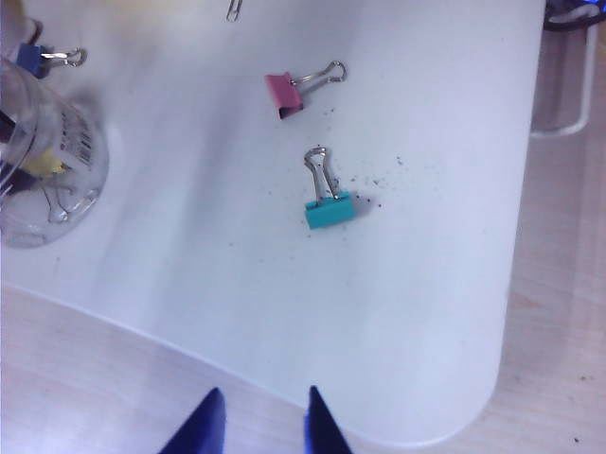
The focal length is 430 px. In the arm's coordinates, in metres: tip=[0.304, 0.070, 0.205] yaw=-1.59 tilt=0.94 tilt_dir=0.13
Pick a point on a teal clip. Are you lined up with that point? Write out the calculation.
Teal clip: at (329, 209)
Going straight down, the gripper lands at: (342, 394)
Error right in the image: about -0.004 m
Error up in the image: about 0.092 m
Image right, in the arm's axes = (cos(yaw), sin(yaw)) = (cos(-1.59), sin(-1.59)) = (-0.019, -1.000)
Image up, in the arm's axes = (-sin(yaw), cos(yaw)) = (1.000, -0.019)
Move = error right * image right + error up * image up = -0.004 * (-0.019, -1.000) + 0.092 * (1.000, -0.019) = (0.092, 0.002) m
New position = tip + move = (0.304, 0.070) + (0.092, 0.002) = (0.396, 0.072) m
Length of the move = sqrt(0.092^2 + 0.002^2) = 0.092 m
Lined up (within 0.02 m)? 0.092 >= 0.02, so no
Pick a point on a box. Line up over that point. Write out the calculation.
Box: at (43, 162)
Going straight down, the gripper lands at: (342, 394)
Error right in the image: about -0.168 m
Error up in the image: about 0.122 m
Image right, in the arm's axes = (cos(yaw), sin(yaw)) = (cos(-1.59), sin(-1.59)) = (-0.019, -1.000)
Image up, in the arm's axes = (-sin(yaw), cos(yaw)) = (1.000, -0.019)
Move = error right * image right + error up * image up = -0.168 * (-0.019, -1.000) + 0.122 * (1.000, -0.019) = (0.125, 0.166) m
New position = tip + move = (0.304, 0.070) + (0.125, 0.166) = (0.429, 0.236) m
Length of the move = sqrt(0.125^2 + 0.166^2) = 0.208 m
Lined up already (within 0.02 m)? 0.208 >= 0.02, so no
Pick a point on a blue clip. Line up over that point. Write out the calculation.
Blue clip: at (37, 58)
Going straight down, the gripper lands at: (342, 394)
Error right in the image: about -0.216 m
Error up in the image: about 0.221 m
Image right, in the arm's axes = (cos(yaw), sin(yaw)) = (cos(-1.59), sin(-1.59)) = (-0.019, -1.000)
Image up, in the arm's axes = (-sin(yaw), cos(yaw)) = (1.000, -0.019)
Move = error right * image right + error up * image up = -0.216 * (-0.019, -1.000) + 0.221 * (1.000, -0.019) = (0.225, 0.212) m
New position = tip + move = (0.304, 0.070) + (0.225, 0.212) = (0.529, 0.282) m
Length of the move = sqrt(0.225^2 + 0.212^2) = 0.309 m
Lined up already (within 0.02 m)? 0.309 >= 0.02, so no
